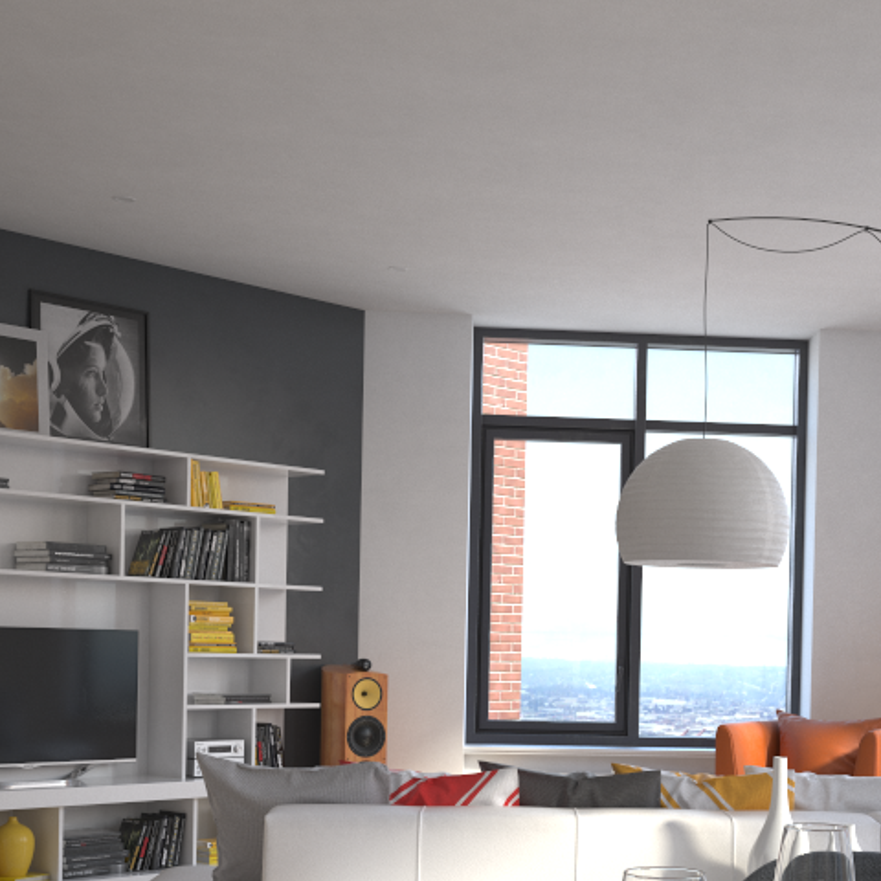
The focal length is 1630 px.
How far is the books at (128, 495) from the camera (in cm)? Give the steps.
Opposite edges: (91, 492), (165, 498)
True size ≈ 35.1 cm
Size in pixels = √((165 − 91)² + (498 − 492)²) = 74 px
Depth = focal length × true size ÷ size in pixels = 1630 × 35.1 ÷ 74 = 773.1 cm
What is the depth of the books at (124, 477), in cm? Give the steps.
Opposite edges: (91, 475), (165, 477)
True size ≈ 35.2 cm
Size in pixels = √((165 − 91)² + (477 − 475)²) = 74 px
Depth = focal length × true size ÷ size in pixels = 1630 × 35.2 ÷ 74 = 775.4 cm
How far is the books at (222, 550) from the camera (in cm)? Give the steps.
Opposite edges: (230, 521), (230, 581)
True size ≈ 29.9 cm
Size in pixels = 581 − 521 = 60 px
Depth = focal length × true size ÷ size in pixels = 1630 × 29.9 ÷ 60 = 812.3 cm
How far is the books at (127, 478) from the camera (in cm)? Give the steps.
Opposite edges: (92, 477), (165, 483)
True size ≈ 34.7 cm
Size in pixels = √((165 − 92)² + (483 − 477)²) = 73 px
Depth = focal length × true size ÷ size in pixels = 1630 × 34.7 ÷ 73 = 774.8 cm
